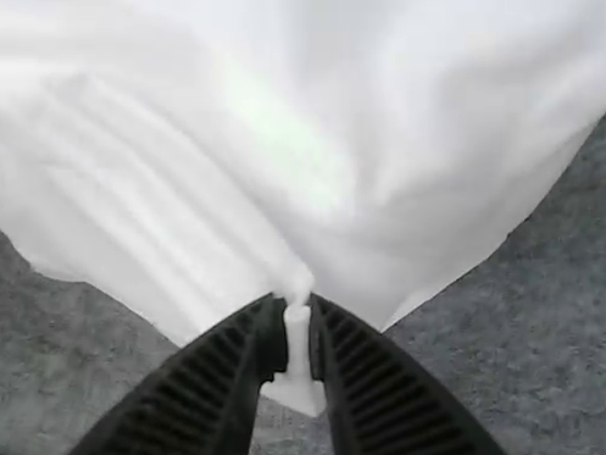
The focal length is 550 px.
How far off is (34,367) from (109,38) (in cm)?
13.6

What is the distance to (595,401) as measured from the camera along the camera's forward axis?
0.184m

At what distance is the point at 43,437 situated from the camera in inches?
9.05

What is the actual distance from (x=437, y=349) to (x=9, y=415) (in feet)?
0.559

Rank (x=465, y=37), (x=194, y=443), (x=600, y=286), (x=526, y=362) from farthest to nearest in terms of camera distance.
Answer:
(x=526, y=362)
(x=600, y=286)
(x=465, y=37)
(x=194, y=443)

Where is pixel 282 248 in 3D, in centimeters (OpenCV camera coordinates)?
(-0.5, 0.5, 13.2)

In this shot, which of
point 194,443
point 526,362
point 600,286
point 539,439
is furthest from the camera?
point 539,439

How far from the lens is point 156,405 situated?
0.095 m

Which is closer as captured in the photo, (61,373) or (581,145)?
(581,145)

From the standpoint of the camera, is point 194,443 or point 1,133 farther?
point 1,133

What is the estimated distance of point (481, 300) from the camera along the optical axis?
0.540 ft

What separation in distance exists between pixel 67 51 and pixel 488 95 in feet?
0.304

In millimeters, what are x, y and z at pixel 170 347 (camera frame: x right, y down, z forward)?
(-46, 41, 192)

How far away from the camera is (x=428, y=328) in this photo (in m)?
0.173

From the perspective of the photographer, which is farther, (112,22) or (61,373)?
(61,373)

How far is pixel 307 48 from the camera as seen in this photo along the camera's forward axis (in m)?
0.120

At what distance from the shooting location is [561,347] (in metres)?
0.171

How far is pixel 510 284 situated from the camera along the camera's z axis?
160mm

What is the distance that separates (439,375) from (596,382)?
0.166 ft

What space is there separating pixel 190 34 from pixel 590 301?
131 mm

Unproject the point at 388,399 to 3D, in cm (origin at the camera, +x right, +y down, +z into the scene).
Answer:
(1.5, 3.0, 9.5)

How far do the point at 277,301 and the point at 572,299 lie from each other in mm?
92

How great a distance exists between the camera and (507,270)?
0.515 ft
